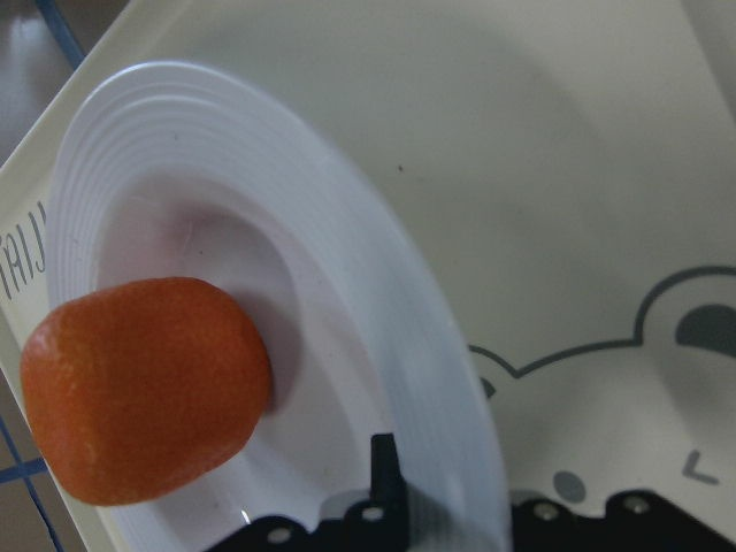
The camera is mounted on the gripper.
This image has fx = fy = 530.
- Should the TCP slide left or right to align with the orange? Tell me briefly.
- Left, that's it.
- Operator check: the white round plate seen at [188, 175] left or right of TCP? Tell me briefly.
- Going by the photo, left.
